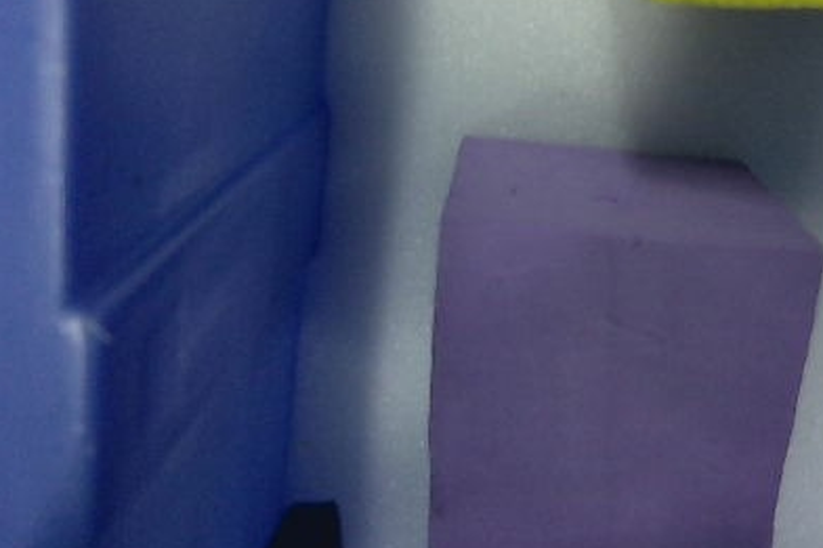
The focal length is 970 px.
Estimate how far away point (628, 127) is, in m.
0.204
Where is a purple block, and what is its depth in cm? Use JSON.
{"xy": [622, 320], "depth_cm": 14.8}
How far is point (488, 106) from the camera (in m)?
0.201
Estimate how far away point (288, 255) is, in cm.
18.7
